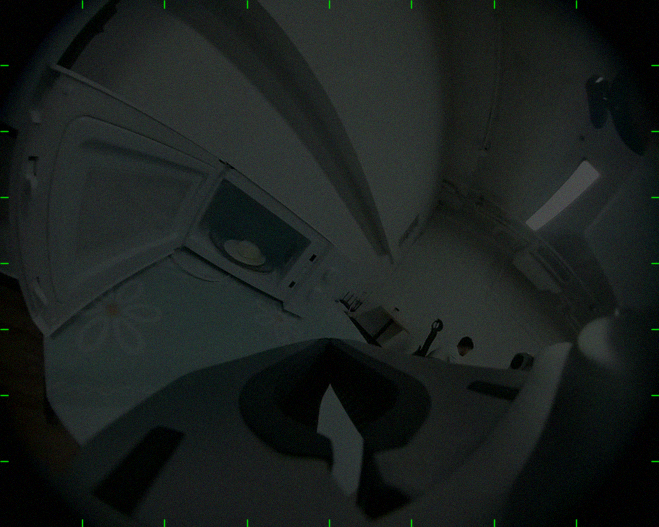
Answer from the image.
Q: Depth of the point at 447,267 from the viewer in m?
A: approx. 2.58 m
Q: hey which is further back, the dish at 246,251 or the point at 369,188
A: the point at 369,188
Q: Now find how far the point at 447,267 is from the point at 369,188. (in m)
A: approx. 2.56 m
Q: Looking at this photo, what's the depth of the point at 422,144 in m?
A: approx. 1.15 m
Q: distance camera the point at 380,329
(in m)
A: approx. 2.77 m
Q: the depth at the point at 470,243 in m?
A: approx. 2.47 m
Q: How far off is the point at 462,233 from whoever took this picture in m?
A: approx. 2.58 m
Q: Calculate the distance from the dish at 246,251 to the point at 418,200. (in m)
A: approx. 2.24 m
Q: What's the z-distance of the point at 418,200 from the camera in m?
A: approx. 1.90 m
